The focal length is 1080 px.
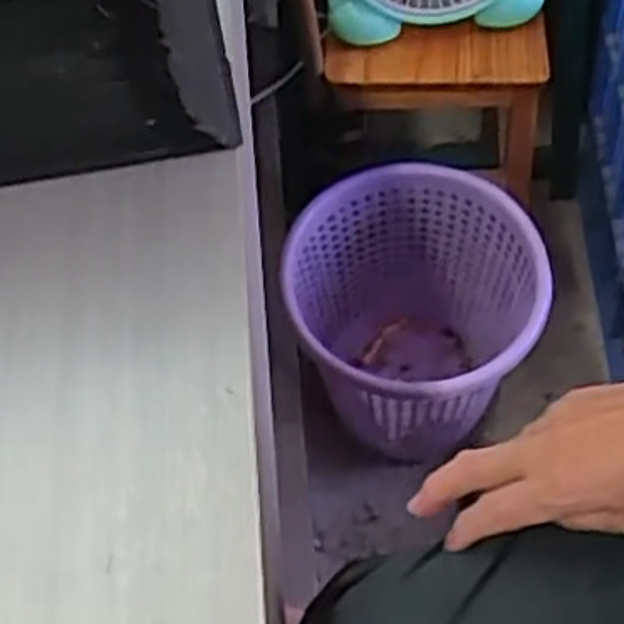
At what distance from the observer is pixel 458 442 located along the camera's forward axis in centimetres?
129.5

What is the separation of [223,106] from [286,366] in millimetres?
504

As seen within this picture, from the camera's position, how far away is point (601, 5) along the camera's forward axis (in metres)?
1.293

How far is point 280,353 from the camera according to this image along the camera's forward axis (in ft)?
3.461

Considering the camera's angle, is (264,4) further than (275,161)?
Yes

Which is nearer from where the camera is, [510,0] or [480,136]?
[510,0]

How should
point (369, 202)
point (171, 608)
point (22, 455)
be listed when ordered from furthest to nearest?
point (369, 202)
point (22, 455)
point (171, 608)

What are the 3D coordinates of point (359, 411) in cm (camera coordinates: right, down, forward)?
(5.6, 11.5, 125.3)

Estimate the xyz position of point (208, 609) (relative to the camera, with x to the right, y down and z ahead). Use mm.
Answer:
(-44, 127, 473)

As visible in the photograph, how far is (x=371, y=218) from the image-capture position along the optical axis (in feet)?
3.963

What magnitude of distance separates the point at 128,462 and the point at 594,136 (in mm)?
1003

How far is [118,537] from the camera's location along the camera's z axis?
0.490 meters

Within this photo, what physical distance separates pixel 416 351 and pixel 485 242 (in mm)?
202

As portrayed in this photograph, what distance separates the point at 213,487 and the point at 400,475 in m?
0.802

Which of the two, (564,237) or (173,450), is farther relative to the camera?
(564,237)

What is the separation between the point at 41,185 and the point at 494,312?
2.384 ft

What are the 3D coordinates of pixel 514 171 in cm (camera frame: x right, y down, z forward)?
(22.3, -15.4, 118.0)

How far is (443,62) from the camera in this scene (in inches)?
41.91

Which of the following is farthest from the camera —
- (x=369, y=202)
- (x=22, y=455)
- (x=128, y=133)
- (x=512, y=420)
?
(x=512, y=420)

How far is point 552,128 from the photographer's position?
1.417 m

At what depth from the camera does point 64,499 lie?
50.4 centimetres

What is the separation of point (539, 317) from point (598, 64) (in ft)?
1.466

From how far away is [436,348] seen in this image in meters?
1.355
